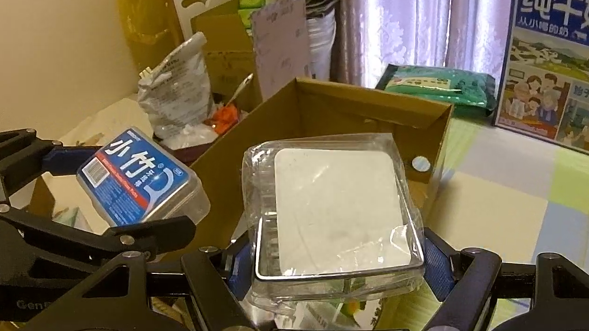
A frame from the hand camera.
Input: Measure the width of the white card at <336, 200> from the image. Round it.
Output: 5 cm.
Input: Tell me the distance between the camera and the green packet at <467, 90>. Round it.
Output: 58 cm.
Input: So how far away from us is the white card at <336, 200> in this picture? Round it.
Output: 13 cm.
